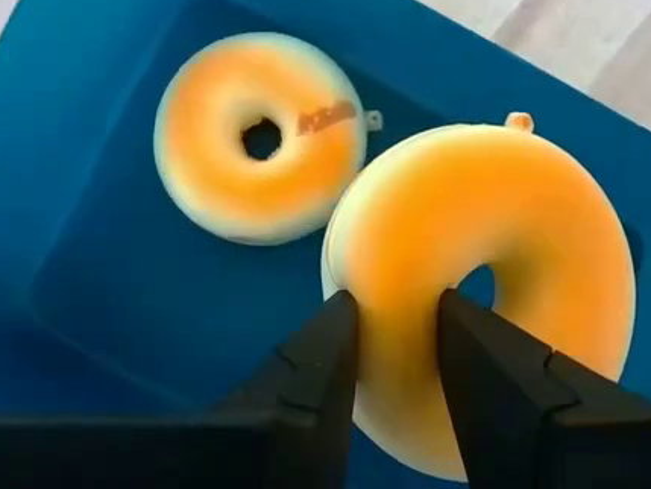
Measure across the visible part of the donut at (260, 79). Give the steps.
Real size ~ 8.1 cm
Edges: (200, 225), (315, 47)
Size in the image = sqrt((315 - 200)**2 + (225 - 47)**2) = 212 px
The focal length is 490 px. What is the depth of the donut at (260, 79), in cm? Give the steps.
Depth = focal length * real size / size in the image = 490 * 8.1 / 212 = 18.7 cm
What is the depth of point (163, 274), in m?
0.220
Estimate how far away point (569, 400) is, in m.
0.061
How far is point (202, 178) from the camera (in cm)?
18.6
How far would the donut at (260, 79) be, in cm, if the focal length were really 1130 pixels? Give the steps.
Depth = focal length * real size / size in the image = 1130 * 8.1 / 212 = 43.2 cm
